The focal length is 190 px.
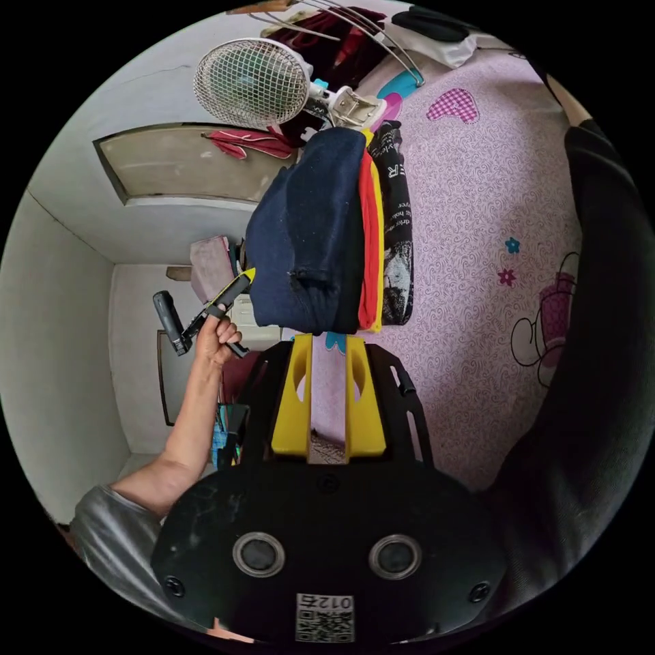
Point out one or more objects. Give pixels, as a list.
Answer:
- pink patterned mat (471,225)
- shirt (310,233)

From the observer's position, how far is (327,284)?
0.537 m
